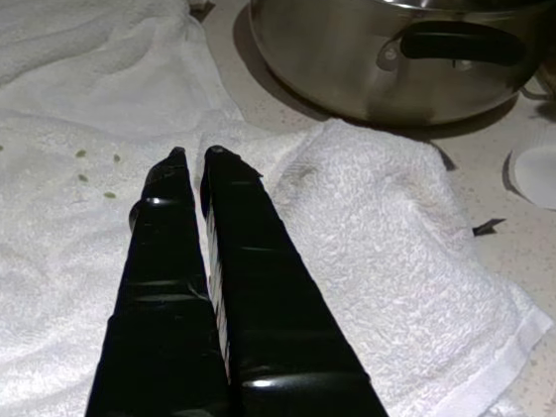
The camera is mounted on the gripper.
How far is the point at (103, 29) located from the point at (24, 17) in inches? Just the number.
3.0
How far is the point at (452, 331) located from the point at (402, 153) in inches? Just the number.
3.9
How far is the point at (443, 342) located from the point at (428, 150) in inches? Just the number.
4.3
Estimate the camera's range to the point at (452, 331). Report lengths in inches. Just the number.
13.1
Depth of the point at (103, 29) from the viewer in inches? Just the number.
21.6
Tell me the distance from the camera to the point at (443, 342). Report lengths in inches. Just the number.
13.0
